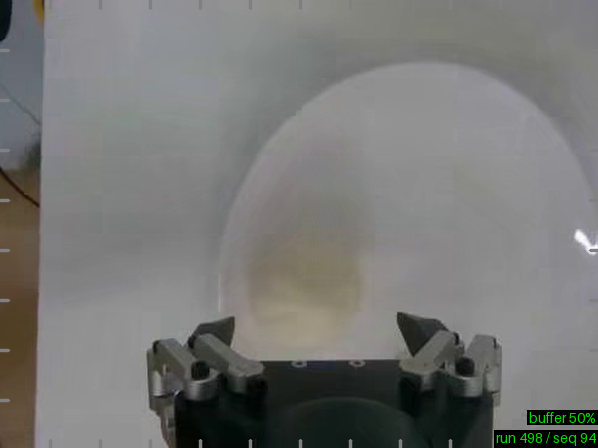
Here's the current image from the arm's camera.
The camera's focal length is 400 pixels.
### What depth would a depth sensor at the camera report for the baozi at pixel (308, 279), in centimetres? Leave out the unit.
29.8

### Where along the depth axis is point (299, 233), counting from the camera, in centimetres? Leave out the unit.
29.4

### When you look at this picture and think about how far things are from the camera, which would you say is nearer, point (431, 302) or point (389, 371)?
point (389, 371)

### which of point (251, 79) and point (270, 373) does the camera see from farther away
point (251, 79)

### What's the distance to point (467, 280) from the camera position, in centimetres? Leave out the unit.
32.4

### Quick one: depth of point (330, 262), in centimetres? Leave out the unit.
30.1

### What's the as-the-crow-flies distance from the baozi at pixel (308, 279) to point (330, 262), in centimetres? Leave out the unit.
2.1

